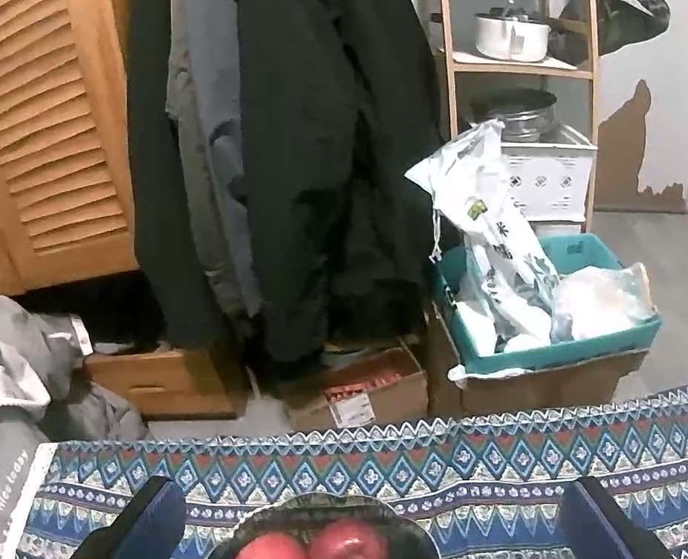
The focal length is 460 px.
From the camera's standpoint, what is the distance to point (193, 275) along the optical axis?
2.249 ft

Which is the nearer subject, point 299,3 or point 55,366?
point 299,3

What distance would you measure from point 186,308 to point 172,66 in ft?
1.230

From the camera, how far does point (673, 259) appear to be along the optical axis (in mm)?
1367

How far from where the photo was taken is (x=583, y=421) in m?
0.456

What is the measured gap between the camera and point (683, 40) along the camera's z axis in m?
1.242

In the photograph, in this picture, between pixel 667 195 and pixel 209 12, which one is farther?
pixel 667 195

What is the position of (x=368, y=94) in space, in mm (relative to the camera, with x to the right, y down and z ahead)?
(31, -264, 612)

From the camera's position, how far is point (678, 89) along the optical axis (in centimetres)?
136.6

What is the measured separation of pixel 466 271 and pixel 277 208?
13.64 inches

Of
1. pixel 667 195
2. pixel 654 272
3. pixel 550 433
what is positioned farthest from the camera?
pixel 667 195

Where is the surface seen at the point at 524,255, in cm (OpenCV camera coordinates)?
(30.5, -4.7, 73.7)

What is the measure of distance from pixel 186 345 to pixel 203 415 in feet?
1.070

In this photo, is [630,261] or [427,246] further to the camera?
[630,261]

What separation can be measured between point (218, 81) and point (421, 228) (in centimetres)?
36.6

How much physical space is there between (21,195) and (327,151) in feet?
1.905

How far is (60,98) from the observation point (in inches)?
23.49

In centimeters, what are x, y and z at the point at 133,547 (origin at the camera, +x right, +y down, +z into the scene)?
(-4.6, 5.5, 7.8)

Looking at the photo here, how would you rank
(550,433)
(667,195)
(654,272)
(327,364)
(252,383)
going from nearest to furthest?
(550,433)
(327,364)
(252,383)
(654,272)
(667,195)

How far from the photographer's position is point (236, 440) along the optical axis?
0.508 metres

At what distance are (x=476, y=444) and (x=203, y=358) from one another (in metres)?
0.617

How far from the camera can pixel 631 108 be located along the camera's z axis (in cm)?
144.9

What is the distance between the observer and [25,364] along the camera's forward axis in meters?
0.615
